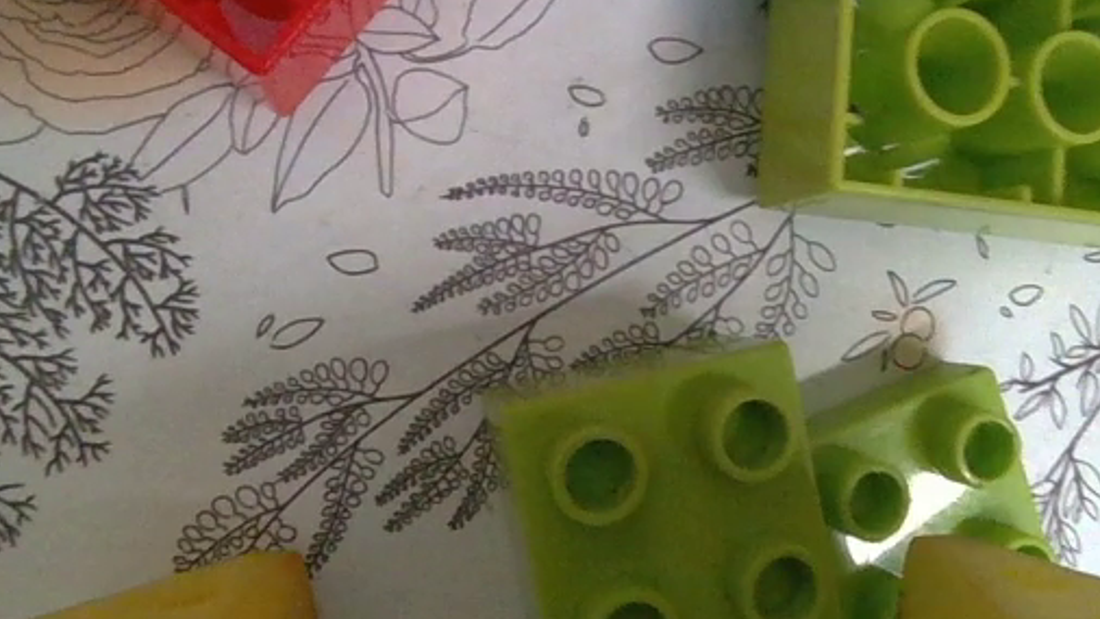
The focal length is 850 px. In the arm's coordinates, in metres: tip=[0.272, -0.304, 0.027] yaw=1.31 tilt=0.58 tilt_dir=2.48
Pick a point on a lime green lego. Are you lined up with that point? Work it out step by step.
Lime green lego: at (672, 589)
Spot straight below the gripper: (606, 586)
Offset right in the image ≈ 0.005 m
Offset up in the image ≈ 0.002 m
Image right, in the arm's axes = (cos(yaw), sin(yaw)) = (cos(1.31), sin(1.31)) = (0.258, 0.966)
Image up, in the arm's axes = (-sin(yaw), cos(yaw)) = (-0.966, 0.258)
Move = offset right · image right + offset up · image up = 0.005 · (0.258, 0.966) + 0.002 · (-0.966, 0.258) = (-0.001, 0.005) m
Target = tip + move = (0.272, -0.304) + (-0.001, 0.005) = (0.271, -0.299) m
Distance to move = √((-0.001)² + 0.005²) = 0.005 m
Lined up (within 0.02 m)? 0.005 < 0.02, so yes
